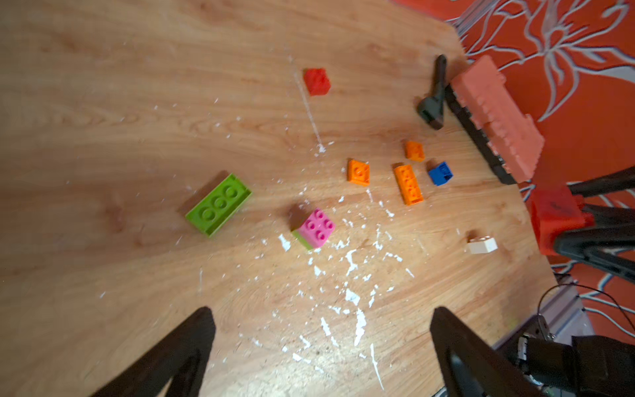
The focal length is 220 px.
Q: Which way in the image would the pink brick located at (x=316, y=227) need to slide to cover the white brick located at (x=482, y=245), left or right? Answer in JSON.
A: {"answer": "right"}
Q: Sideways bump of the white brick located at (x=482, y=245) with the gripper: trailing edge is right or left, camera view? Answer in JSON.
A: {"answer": "left"}
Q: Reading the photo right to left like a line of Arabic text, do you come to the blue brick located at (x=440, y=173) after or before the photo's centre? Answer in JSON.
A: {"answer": "before"}
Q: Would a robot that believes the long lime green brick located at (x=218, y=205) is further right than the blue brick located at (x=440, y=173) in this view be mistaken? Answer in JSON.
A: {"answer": "yes"}
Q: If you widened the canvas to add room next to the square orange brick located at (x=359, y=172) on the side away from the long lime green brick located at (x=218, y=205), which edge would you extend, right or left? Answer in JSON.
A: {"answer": "right"}
